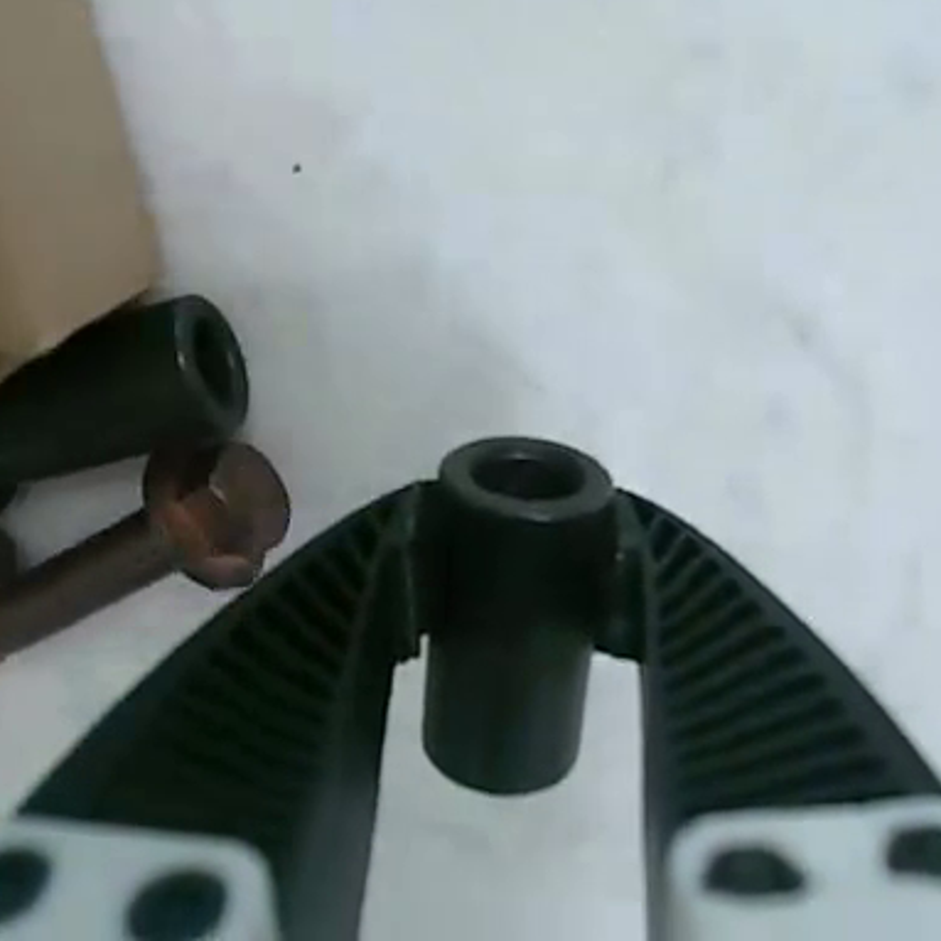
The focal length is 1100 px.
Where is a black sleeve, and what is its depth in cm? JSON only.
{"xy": [509, 622], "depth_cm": 11.7}
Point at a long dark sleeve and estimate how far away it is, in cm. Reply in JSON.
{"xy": [89, 401], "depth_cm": 13.0}
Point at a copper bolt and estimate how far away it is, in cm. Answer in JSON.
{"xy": [212, 507], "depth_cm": 13.6}
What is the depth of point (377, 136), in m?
0.133
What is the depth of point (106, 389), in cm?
12.9
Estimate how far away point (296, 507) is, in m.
0.150
